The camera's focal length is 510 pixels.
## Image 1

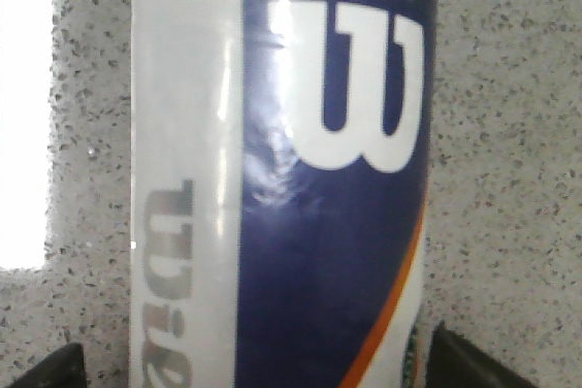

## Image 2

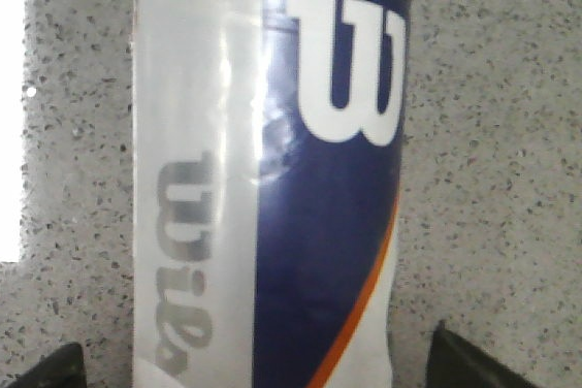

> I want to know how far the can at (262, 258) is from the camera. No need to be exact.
It's 105 mm away.
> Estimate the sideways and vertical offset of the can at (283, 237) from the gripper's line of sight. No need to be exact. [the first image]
You'd go 3 mm right and 38 mm up.
